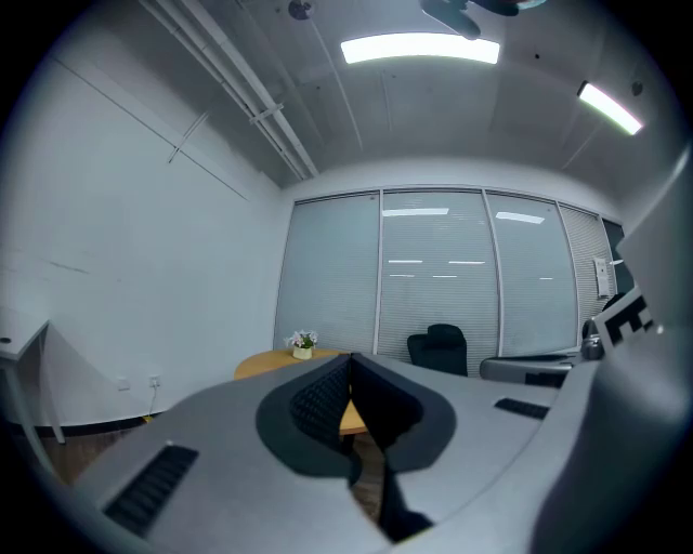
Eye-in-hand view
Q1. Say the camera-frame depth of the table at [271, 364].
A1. 2.6 feet

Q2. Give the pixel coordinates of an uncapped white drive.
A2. not in the image

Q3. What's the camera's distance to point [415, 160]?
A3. 5.2 feet

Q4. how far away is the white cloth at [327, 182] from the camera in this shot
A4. no white cloth in view

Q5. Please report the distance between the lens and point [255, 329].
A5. 5.0 feet

